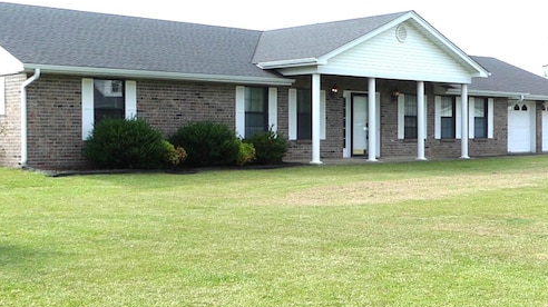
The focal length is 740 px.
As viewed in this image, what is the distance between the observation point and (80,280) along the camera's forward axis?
20.1ft

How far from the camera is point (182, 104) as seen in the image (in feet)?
65.9

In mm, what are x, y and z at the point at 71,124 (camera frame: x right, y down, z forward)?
(-4969, -725, 18062)

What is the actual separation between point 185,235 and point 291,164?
1260 cm

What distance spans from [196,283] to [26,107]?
40.9ft

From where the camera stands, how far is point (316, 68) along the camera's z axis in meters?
21.0

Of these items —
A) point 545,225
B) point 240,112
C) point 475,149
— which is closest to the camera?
point 545,225

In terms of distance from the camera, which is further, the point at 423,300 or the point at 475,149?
the point at 475,149

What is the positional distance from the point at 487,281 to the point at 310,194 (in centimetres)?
726

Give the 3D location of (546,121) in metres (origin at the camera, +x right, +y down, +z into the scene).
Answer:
(11.97, -1.40, 33.07)

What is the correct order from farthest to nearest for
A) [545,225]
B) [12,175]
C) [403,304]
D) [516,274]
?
[12,175], [545,225], [516,274], [403,304]

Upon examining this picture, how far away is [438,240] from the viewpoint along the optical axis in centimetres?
816

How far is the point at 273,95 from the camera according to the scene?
73.3 ft

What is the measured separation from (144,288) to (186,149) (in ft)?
43.8

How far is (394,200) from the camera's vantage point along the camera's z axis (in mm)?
12258

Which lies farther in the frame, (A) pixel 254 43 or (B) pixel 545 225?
(A) pixel 254 43

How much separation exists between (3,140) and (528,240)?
14.0 meters

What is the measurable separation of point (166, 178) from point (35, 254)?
8932 millimetres

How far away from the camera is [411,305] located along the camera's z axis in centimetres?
544

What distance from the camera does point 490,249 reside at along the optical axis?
761 centimetres

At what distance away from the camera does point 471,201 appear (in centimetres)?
1196

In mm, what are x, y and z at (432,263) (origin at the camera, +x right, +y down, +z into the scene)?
(1467, 1015, 6929)

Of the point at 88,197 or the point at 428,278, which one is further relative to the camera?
the point at 88,197
